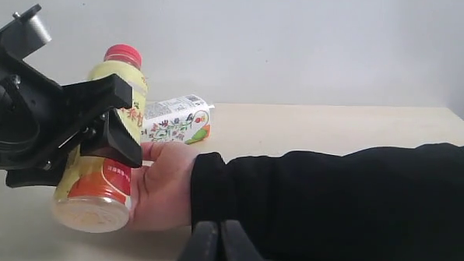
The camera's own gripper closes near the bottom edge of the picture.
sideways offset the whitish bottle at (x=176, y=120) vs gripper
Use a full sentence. Centering the tool tip on the whitish bottle at (x=176, y=120) calls for a sideways translation of 0.047 metres to the left.
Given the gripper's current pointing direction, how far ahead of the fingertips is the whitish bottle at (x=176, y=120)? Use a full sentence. Looking down the gripper's axis, the fingertips are behind the whitish bottle at (x=176, y=120) by 0.387 metres.
